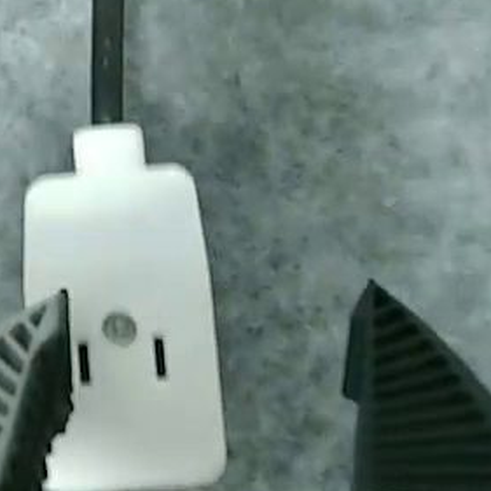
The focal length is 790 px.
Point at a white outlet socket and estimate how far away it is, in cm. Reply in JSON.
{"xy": [112, 228], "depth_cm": 13.5}
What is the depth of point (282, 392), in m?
0.154
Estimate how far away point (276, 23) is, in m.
0.158
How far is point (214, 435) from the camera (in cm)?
13.1
